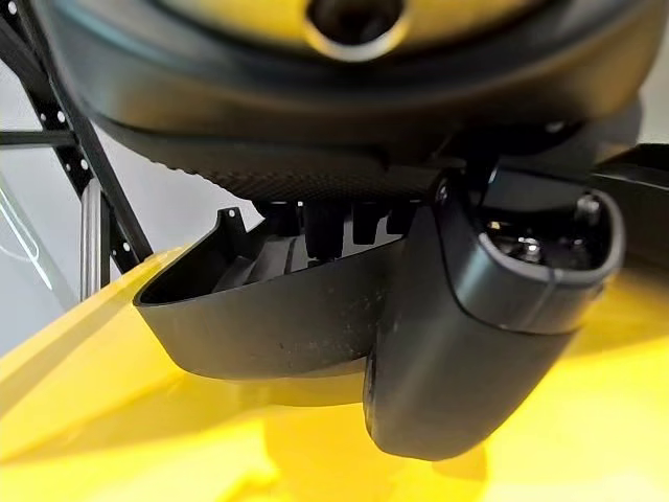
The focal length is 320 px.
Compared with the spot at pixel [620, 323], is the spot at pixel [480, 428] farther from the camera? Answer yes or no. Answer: No
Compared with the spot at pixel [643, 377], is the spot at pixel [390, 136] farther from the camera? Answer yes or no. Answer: No
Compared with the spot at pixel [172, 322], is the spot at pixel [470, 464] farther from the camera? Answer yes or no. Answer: No
